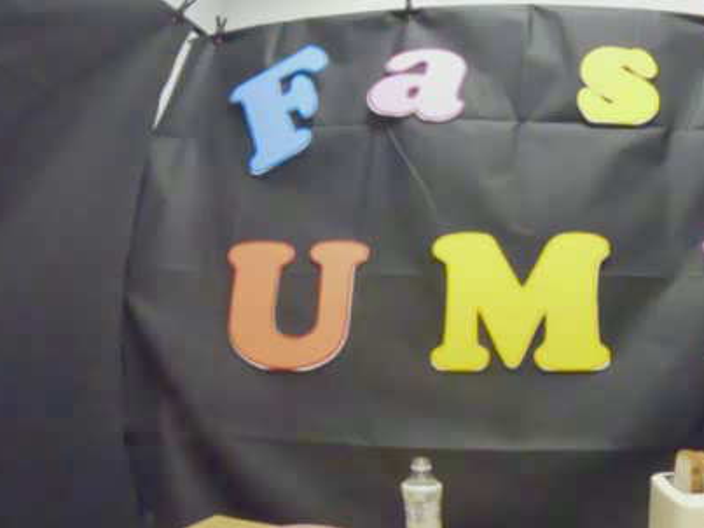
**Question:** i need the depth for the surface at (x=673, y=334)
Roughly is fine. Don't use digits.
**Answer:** Ninety-three centimetres

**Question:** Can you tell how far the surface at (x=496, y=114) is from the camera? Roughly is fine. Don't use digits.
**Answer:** One hundred eighteen centimetres

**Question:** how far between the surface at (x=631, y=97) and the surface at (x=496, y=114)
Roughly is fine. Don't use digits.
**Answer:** Thirty-one centimetres

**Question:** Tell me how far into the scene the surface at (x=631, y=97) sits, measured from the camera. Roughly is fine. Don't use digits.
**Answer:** One hundred eleven centimetres

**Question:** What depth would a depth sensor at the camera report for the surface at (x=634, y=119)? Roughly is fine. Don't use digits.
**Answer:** One hundred nine centimetres

